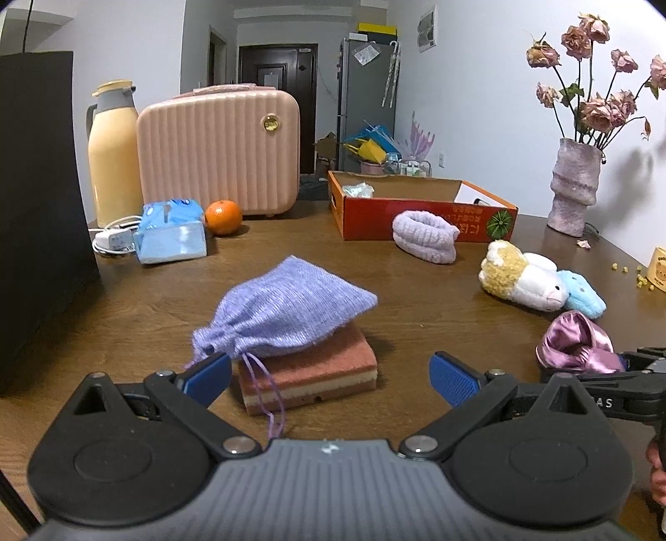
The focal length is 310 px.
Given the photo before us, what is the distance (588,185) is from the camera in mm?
531

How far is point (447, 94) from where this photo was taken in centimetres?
164.9

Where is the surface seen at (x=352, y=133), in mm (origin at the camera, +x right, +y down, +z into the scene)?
(209, -1432, 2843)

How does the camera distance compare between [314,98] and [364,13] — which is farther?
[314,98]

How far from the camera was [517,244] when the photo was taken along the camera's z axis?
1.715 ft

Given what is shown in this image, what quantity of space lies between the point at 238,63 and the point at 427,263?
4828 millimetres

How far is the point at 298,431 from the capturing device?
0.630 feet

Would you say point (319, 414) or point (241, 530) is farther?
point (319, 414)

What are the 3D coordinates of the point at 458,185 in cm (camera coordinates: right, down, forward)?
(30.5, -22.2, 68.3)

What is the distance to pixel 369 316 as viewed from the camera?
314 mm

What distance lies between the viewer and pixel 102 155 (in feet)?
1.48

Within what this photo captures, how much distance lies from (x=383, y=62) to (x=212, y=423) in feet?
10.77

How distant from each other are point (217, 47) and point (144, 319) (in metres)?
4.28

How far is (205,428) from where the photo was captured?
6.4cm

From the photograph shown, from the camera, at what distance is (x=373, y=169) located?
2.62 meters

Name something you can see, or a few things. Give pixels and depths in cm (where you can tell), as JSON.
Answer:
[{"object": "pink case", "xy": [221, 150], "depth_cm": 48.2}, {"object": "tissue pack", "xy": [171, 235], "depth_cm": 38.3}, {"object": "lilac drawstring pouch", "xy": [287, 308], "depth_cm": 19.9}, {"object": "black panel", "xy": [38, 208]}, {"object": "brown sponge", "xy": [310, 373], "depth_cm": 20.1}, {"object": "orange", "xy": [224, 217], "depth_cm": 46.9}]

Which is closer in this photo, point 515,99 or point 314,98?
point 515,99

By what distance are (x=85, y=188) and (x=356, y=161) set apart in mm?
2793
